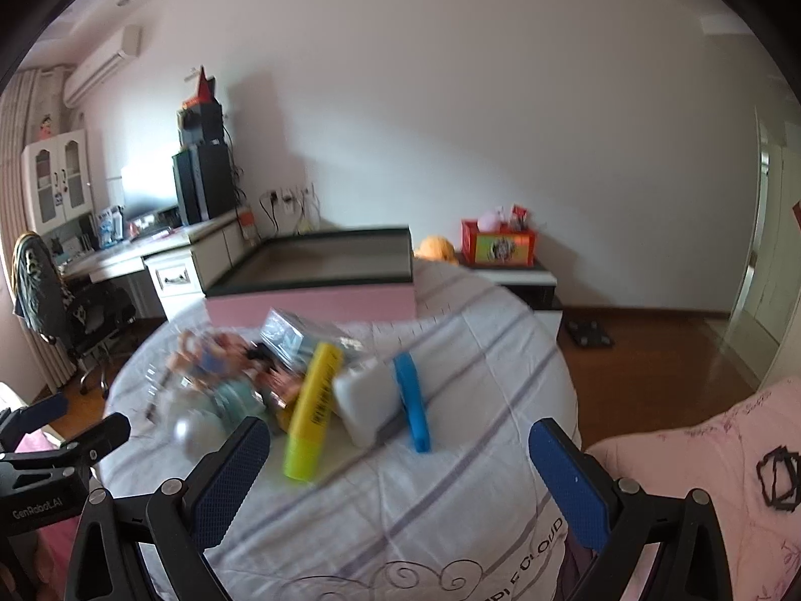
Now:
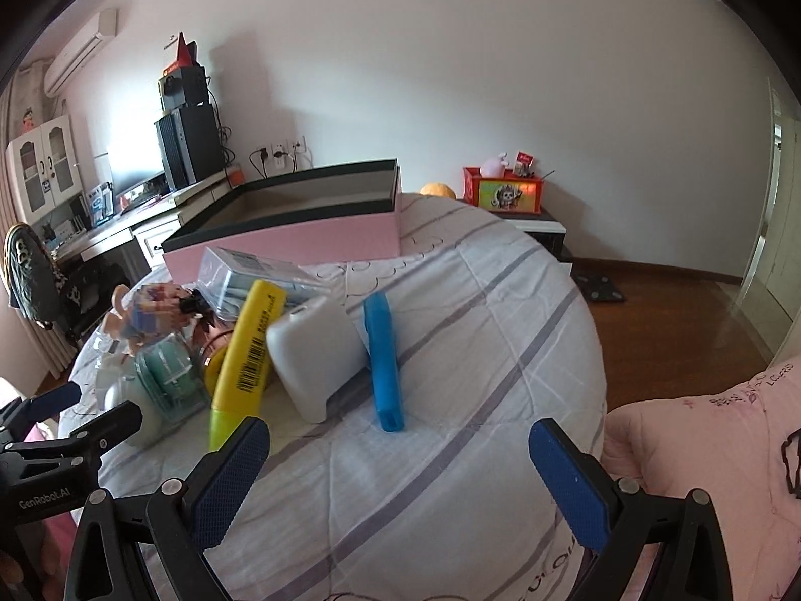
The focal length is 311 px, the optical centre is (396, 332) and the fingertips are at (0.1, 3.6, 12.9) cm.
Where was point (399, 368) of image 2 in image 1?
[426, 409]
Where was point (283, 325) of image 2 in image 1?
[346, 377]
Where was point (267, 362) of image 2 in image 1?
[331, 404]
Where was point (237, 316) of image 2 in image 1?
[305, 368]
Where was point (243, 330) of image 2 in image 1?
[315, 380]
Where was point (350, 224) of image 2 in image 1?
[378, 292]
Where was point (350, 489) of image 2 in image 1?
[396, 491]
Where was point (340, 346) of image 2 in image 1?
[385, 393]
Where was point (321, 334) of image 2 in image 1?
[375, 385]
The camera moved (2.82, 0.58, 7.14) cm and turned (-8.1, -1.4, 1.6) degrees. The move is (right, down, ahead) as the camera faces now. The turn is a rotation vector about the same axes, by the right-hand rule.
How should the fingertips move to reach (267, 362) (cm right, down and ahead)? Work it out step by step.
Match in image 1: (331, 404)
Lens distortion: small
Without the rotation = (331, 404) rotated by (8.1, 1.4, -1.6) degrees = (342, 360)
Disparity in x = 342 - 267 = 75 px
Pixels from centre = 342 - 396 = -54 px
Depth = (focal length * move right - pixels from centre * move ahead) / disparity = (311 * 2.82 - (-54) * 7.14) / 75 = (877.02 - (-385.56)) / 75 = 1262.58 / 75 = 16.8 cm
Right of the camera: about -7.5 cm
Down from the camera: about 1.7 cm
Offset = (right, down, depth) - fingertips = (-7.5, 1.7, 16.8) - (0.1, 3.6, 12.9) = (-7.6, -1.9, 3.9) cm
Between the fingers? no
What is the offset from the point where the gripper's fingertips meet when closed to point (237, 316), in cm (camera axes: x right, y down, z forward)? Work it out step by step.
Match in image 1: (305, 368)
Lens distortion: too large to triangulate
Depth by eye: about 16.9 cm
Right of the camera: about -9.5 cm
Down from the camera: about -1.0 cm
Offset = (right, down, depth) - fingertips = (-9.5, -1.0, 16.9) - (0.1, 3.6, 12.9) = (-9.6, -4.6, 4.0) cm
Between the fingers? no
